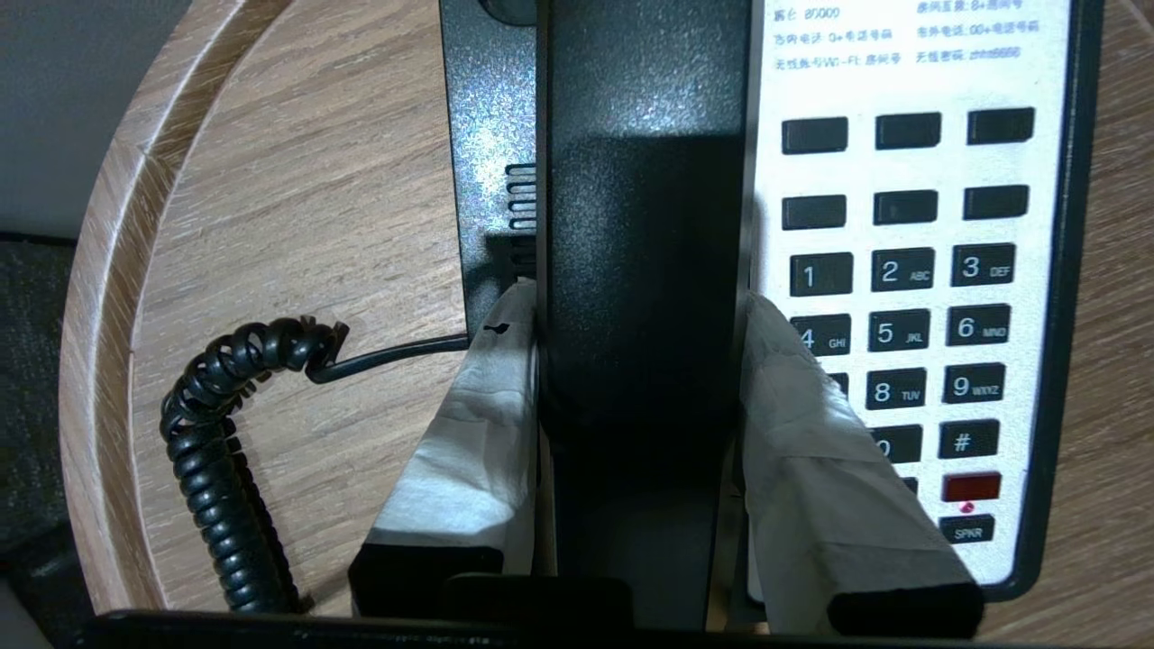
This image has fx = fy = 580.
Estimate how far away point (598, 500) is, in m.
0.123
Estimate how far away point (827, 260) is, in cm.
13.9
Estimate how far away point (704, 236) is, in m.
0.110
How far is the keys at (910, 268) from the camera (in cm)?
14.3
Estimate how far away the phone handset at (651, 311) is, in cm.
11.4
